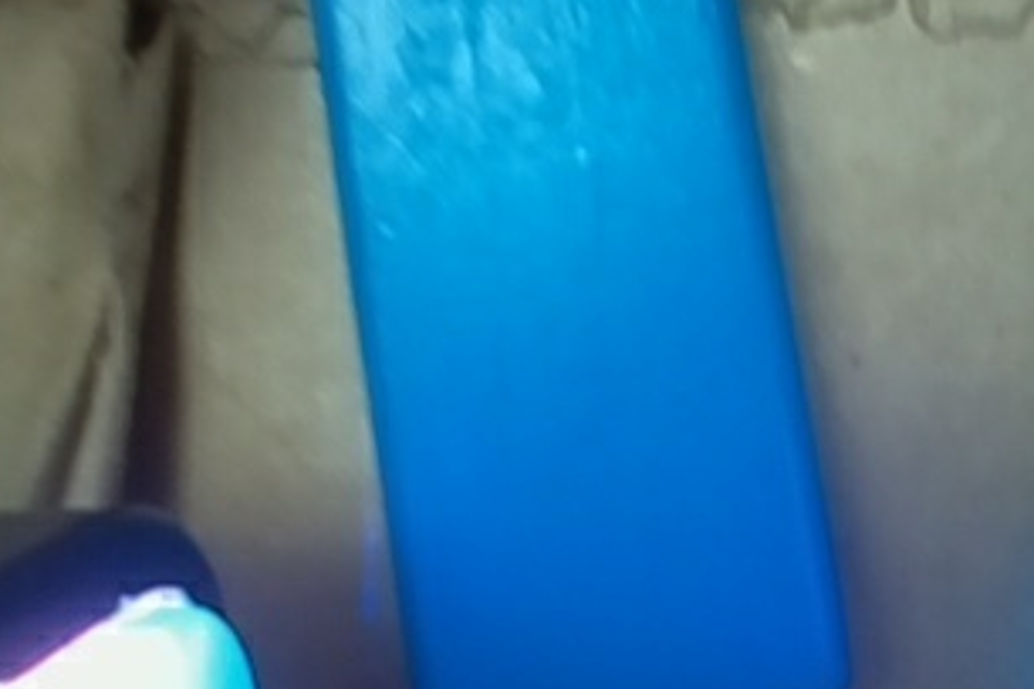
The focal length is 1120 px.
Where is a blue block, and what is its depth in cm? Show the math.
Pixel: (609, 531)
Edge pixels: (358, 322), (778, 252)
Size in pixels = √((778 − 358)² + (322 − 252)²) = 426 px
True size ≈ 2.9 cm
Depth = focal length × true size ÷ size in pixels = 1120 × 2.9 ÷ 426 = 7.6 cm
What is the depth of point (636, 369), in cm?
7.4
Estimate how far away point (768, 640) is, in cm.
7.2
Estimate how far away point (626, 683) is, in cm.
7.2
